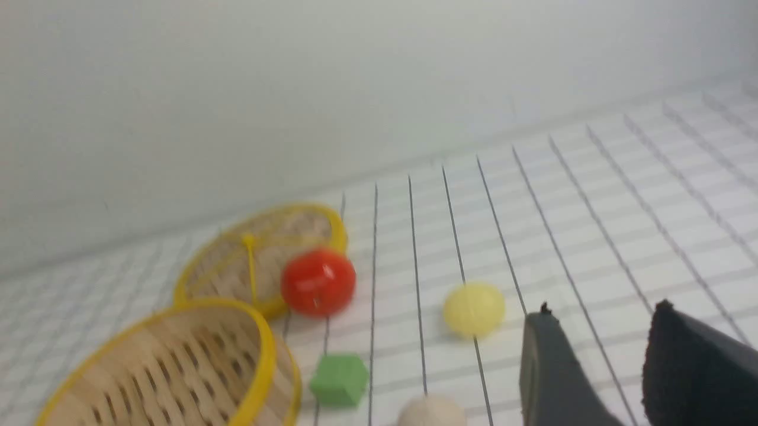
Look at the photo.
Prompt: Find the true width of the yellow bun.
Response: About 5.4 centimetres.

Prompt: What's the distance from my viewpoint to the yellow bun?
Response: About 45.6 centimetres.

